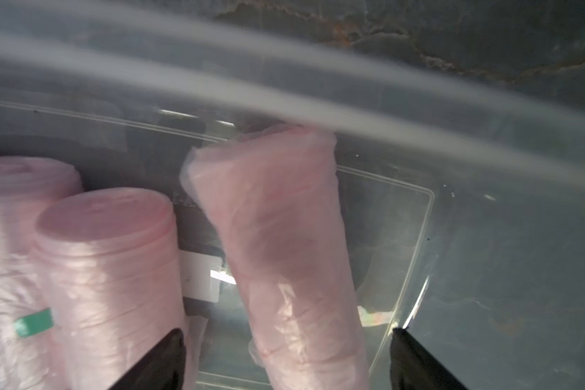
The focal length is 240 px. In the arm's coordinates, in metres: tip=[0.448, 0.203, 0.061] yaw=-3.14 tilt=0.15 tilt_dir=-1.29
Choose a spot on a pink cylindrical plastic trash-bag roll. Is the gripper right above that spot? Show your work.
Pink cylindrical plastic trash-bag roll: at (39, 179)
Spot straight below the gripper: (286, 331)
Error right in the image ≈ -0.101 m
Error up in the image ≈ 0.058 m
Image right, in the arm's axes = (cos(yaw), sin(yaw)) = (cos(-3.14), sin(-3.14)) = (-1.000, -0.002)
Image up, in the arm's axes = (-sin(yaw), cos(yaw)) = (0.002, -1.000)
Move = error right × image right + error up × image up = -0.101 × (-1.000, -0.002) + 0.058 × (0.002, -1.000) = (0.101, -0.058) m
Target = tip + move = (0.448, 0.203) + (0.101, -0.058) = (0.549, 0.145) m
Distance to move = √(0.101² + (-0.058)²) = 0.116 m
Lined up (within 0.02 m)? 0.116 ≥ 0.02, so no
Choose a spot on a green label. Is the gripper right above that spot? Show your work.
Green label: at (35, 323)
Spot straight below the gripper: (286, 331)
Error right in the image ≈ -0.109 m
Error up in the image ≈ 0.000 m
Image right, in the arm's axes = (cos(yaw), sin(yaw)) = (cos(-3.14), sin(-3.14)) = (-1.000, -0.002)
Image up, in the arm's axes = (-sin(yaw), cos(yaw)) = (0.002, -1.000)
Move = error right × image right + error up × image up = -0.109 × (-1.000, -0.002) + 0.000 × (0.002, -1.000) = (0.109, 0.000) m
Target = tip + move = (0.448, 0.203) + (0.109, 0.000) = (0.557, 0.203) m
Distance to move = √(0.109² + 0.000²) = 0.109 m
Lined up (within 0.02 m)? 0.109 ≥ 0.02, so no
